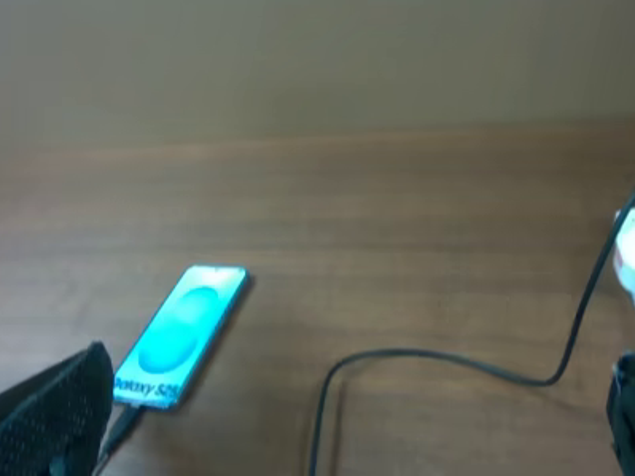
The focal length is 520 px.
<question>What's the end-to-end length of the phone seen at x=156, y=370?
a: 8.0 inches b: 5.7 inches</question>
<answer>b</answer>
